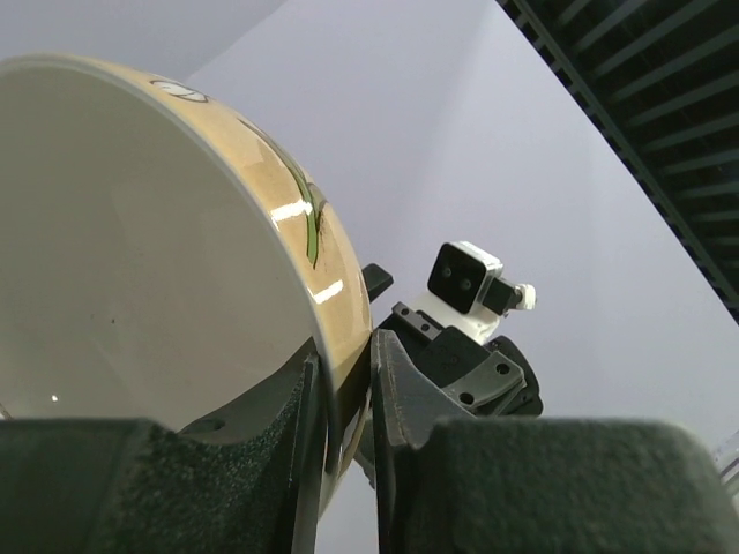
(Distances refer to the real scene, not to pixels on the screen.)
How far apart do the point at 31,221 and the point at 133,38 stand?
1.955 ft

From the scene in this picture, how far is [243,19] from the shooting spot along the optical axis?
648mm

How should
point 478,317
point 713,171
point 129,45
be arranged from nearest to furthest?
point 478,317 → point 129,45 → point 713,171

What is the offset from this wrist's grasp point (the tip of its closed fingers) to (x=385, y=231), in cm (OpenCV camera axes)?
(2.4, -9.7, 54.2)

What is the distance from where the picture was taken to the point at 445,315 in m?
0.326

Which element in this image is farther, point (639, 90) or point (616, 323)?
point (639, 90)

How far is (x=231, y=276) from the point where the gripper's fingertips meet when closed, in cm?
5.3

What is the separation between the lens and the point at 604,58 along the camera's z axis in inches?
86.08

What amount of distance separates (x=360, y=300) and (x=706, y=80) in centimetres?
234.8

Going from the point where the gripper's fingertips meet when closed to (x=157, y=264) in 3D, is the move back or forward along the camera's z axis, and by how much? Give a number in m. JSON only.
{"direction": "forward", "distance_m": 0.027}

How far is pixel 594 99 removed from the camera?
2333 mm

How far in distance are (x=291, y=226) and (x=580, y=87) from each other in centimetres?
266.6

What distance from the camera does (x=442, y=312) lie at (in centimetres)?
32.8

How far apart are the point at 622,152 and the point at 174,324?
106.73 inches

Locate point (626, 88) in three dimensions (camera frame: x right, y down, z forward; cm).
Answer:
(123.4, -95.1, 218.6)

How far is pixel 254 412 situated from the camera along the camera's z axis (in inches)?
3.17

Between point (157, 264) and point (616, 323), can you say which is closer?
point (157, 264)

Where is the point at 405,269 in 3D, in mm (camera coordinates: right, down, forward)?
(49, -21, 698)

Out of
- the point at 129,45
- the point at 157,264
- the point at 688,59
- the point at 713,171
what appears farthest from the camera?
the point at 713,171

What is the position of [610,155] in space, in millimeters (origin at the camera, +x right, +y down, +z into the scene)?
(372, -201, 706)

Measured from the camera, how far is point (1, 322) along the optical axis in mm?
173

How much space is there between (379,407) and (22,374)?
0.547 ft

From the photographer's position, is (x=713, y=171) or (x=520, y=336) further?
(x=713, y=171)

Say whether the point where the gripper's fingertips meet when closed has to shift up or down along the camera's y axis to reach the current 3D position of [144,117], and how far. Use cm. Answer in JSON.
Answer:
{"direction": "up", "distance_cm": 6.9}

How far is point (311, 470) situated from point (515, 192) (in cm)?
67.7

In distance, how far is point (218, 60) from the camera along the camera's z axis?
2.161 feet

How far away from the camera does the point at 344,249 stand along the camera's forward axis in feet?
0.453
